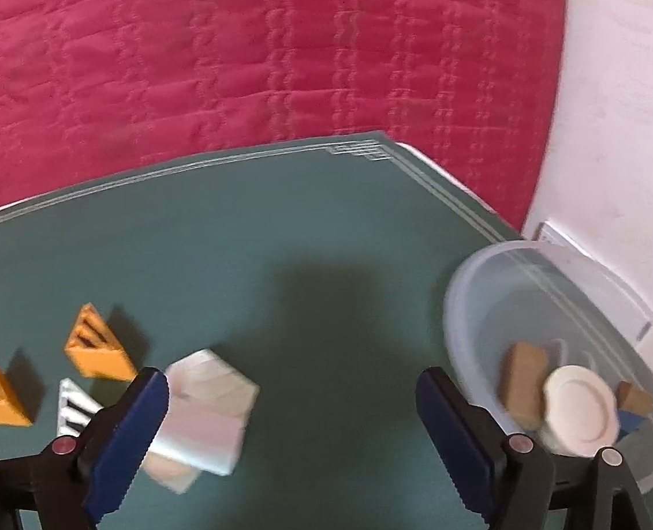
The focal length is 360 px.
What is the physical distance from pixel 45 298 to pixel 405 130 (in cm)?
56.6

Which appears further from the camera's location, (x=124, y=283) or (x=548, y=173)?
(x=548, y=173)

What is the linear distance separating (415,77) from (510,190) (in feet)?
1.332

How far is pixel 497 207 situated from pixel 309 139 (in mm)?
517

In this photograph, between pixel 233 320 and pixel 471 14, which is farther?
pixel 471 14

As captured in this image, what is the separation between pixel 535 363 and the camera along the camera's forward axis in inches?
7.92

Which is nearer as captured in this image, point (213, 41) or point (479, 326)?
point (479, 326)

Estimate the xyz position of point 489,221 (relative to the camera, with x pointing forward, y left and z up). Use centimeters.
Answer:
(36.4, -18.1, 4.8)

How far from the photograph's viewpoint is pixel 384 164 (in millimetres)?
453

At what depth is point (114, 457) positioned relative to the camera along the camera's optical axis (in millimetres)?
64

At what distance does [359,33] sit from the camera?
446 mm

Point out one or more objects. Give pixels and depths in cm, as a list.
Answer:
- pale cube (209, 414): 15.8 cm
- green table (292, 236): 31.7 cm
- striped white wedge (76, 406): 14.2 cm

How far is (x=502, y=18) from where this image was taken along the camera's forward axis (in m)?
0.492

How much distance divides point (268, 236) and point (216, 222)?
0.056 m

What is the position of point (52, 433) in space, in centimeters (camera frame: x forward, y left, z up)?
(15.0, 16.3, -10.3)

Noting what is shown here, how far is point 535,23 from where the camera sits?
0.519m

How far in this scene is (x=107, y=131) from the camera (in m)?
0.387

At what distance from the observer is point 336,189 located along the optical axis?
39.1cm
